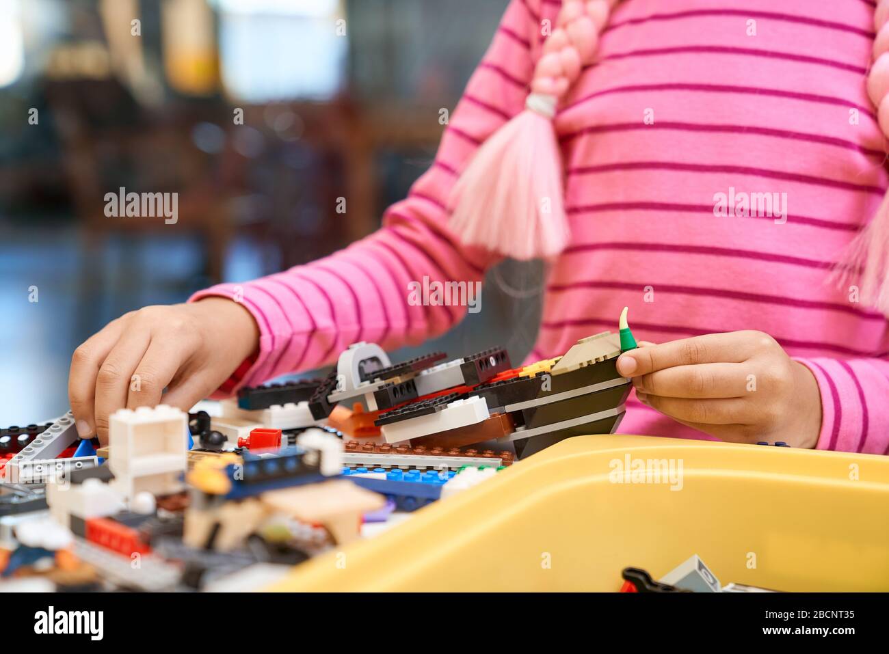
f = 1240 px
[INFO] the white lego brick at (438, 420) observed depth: 66.4 cm.
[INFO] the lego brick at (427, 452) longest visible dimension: 9.0 cm.
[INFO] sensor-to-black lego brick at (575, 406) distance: 66.8 cm.
